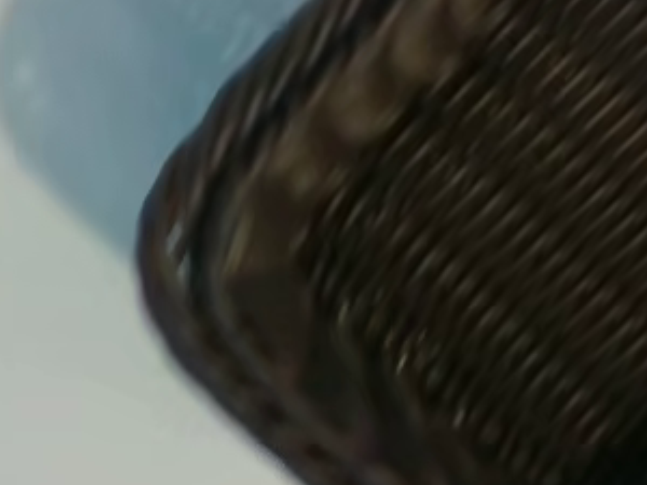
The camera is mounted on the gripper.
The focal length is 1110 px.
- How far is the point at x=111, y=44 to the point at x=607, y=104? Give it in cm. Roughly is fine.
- I get 13 centimetres.
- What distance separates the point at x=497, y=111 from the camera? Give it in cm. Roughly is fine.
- The point at x=497, y=111 sits about 29 centimetres away.
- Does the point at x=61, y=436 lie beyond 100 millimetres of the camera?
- Yes.
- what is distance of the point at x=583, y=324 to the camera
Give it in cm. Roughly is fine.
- 30 centimetres.
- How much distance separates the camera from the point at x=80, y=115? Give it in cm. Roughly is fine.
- Approximately 27 centimetres.
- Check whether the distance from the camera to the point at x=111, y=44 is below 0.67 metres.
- Yes.
